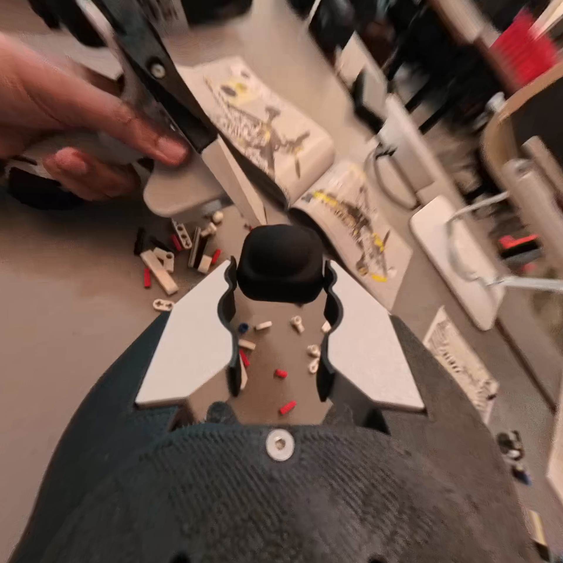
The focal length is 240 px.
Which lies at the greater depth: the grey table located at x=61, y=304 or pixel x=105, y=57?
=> Pixel x=105, y=57 is farther.
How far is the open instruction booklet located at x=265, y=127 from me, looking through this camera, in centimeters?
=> That's 27.5 centimeters.
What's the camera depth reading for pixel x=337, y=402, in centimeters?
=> Pixel x=337, y=402 sits about 7.5 centimeters away.
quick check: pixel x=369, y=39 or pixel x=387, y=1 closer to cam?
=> That's pixel x=369, y=39.
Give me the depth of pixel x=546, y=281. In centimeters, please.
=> 34.0 centimeters from the camera.
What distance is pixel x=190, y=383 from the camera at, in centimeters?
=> 6.6 centimeters, roughly.
